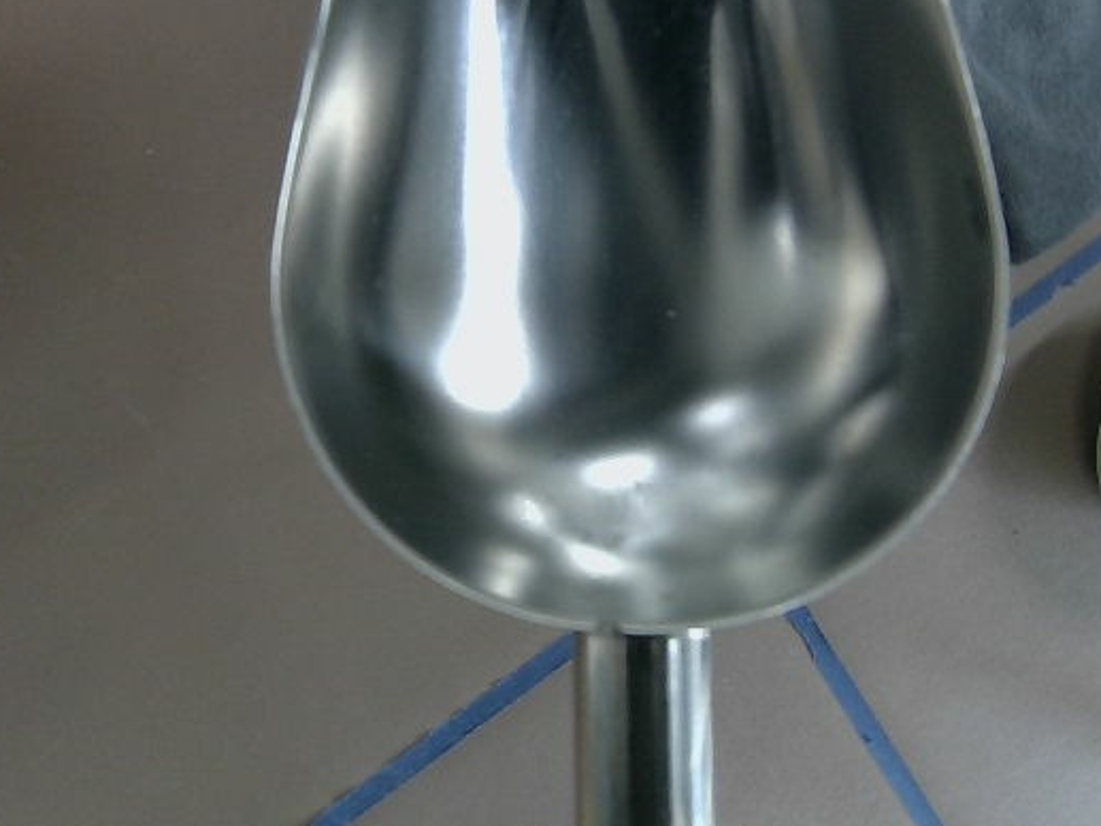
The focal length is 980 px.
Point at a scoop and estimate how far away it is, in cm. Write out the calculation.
Position in the image: (639, 258)
Endpoints: (284, 364), (997, 364)
Span in pixels = 997 - 284 = 713 px
True span ~ 10.6 cm
Distance from the camera = focal length * true span / span in pixels = 980 * 10.6 / 713 = 14.6 cm
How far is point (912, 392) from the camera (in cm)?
14.9
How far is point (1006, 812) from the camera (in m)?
0.427
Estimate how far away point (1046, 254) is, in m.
0.417
